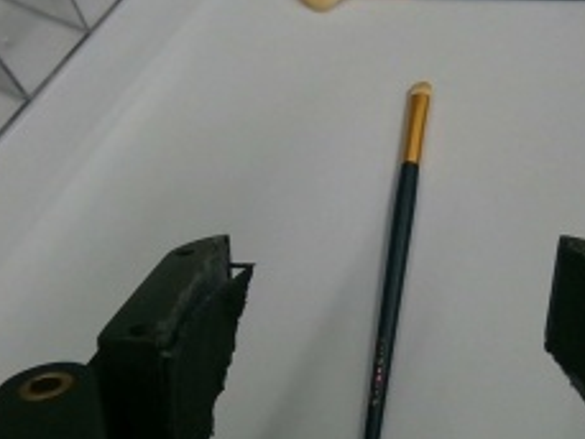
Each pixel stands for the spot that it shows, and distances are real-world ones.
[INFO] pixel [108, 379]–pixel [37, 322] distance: 14.7 cm
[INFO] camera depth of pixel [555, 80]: 24.1 cm
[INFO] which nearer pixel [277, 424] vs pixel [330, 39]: pixel [277, 424]
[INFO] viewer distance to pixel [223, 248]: 10.4 cm
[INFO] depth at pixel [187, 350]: 7.6 cm
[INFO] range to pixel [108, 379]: 7.2 cm
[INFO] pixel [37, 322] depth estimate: 20.2 cm
